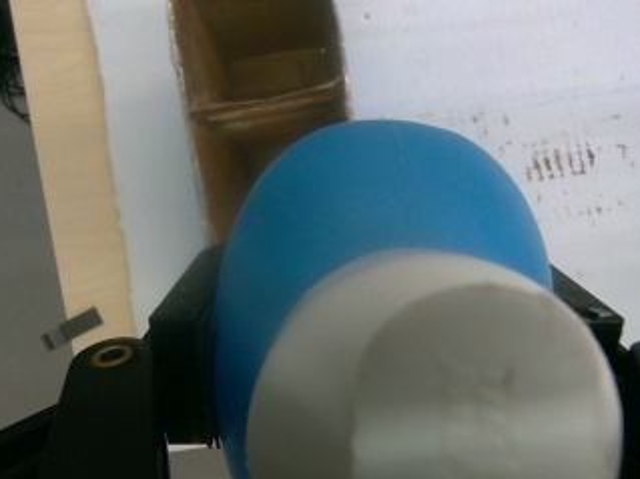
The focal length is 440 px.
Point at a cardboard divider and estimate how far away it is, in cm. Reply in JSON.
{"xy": [257, 45], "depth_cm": 40.7}
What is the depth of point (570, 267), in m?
0.45
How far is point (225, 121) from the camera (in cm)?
32.1
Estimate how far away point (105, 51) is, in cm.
44.8
